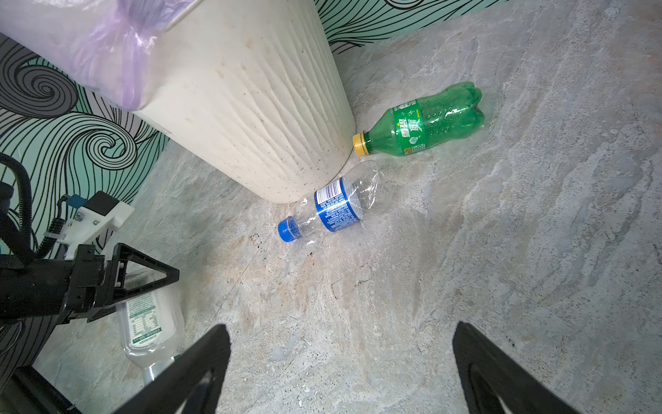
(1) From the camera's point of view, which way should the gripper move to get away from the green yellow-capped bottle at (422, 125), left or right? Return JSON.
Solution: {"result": "left"}
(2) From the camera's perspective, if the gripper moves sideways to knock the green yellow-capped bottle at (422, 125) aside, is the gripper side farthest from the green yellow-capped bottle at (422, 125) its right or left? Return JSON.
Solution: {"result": "left"}
